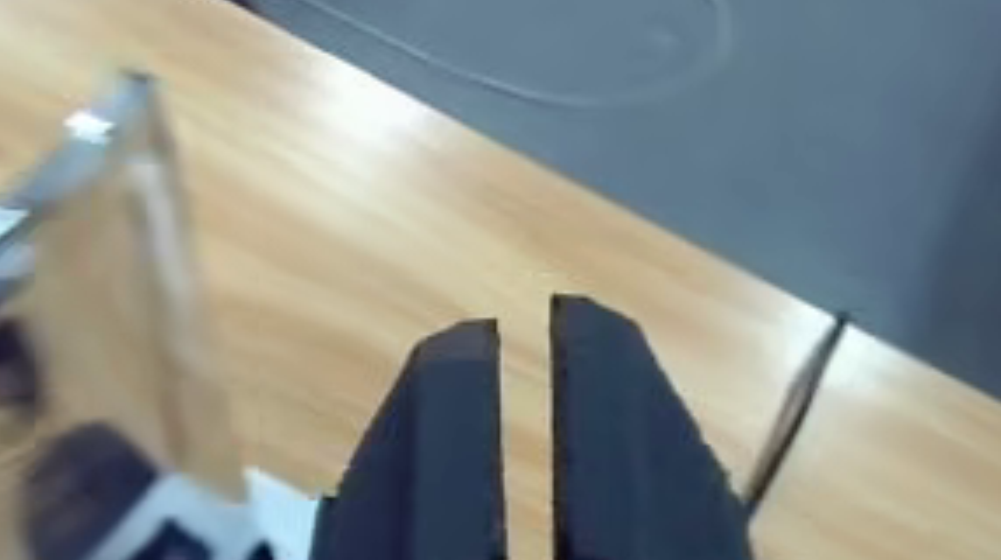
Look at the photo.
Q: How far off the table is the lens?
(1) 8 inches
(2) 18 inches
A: 2
